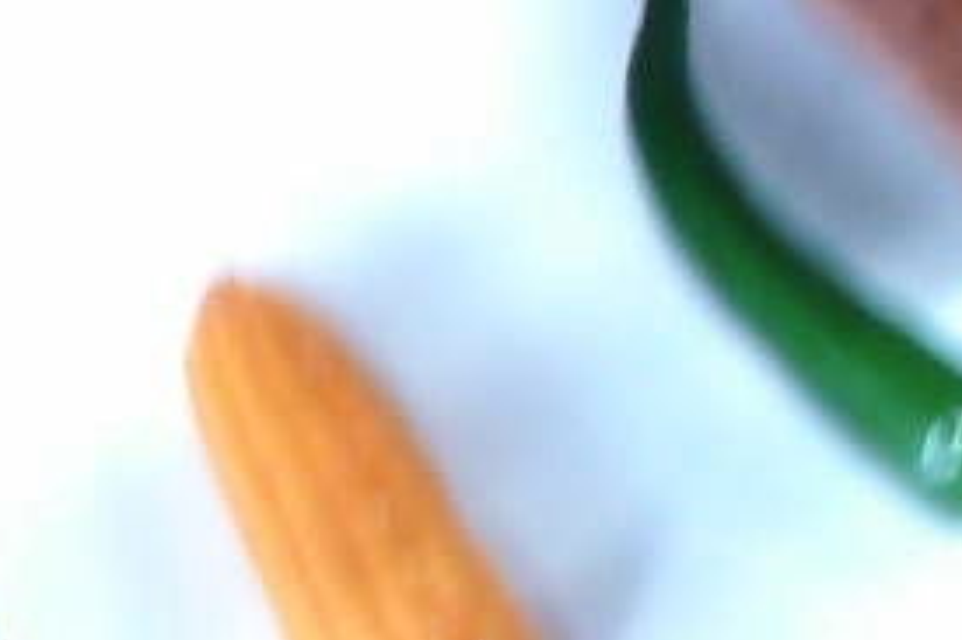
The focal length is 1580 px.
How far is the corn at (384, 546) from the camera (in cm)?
31.3
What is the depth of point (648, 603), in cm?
35.7
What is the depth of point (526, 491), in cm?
36.6
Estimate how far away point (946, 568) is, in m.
0.353
